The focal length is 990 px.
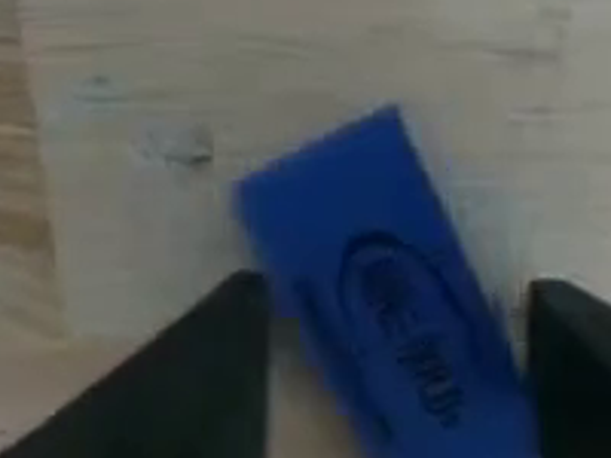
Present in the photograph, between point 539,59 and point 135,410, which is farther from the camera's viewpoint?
point 539,59

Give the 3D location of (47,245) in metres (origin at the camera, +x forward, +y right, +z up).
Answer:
(0.104, -0.027, -0.002)

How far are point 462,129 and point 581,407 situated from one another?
0.031 m

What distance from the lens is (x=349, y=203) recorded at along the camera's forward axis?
9.9cm

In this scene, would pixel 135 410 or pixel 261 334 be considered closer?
pixel 135 410

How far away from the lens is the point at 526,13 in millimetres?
99

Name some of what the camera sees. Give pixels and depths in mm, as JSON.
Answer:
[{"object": "small blue-purple eraser", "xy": [398, 352], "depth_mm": 101}]

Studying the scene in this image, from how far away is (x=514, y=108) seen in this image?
103mm

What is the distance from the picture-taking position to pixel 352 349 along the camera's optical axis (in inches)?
3.96

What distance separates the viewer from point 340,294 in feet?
0.326

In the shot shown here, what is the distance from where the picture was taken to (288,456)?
0.381 ft

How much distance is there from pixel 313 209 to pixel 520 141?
24 mm

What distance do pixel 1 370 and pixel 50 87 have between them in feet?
0.106

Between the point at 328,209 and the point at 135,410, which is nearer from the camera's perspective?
the point at 135,410

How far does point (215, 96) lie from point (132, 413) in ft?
0.121

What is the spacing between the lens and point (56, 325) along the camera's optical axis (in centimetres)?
10.7

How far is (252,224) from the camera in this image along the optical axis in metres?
0.101

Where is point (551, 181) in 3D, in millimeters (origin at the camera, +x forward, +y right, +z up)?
(106, 26, 5)
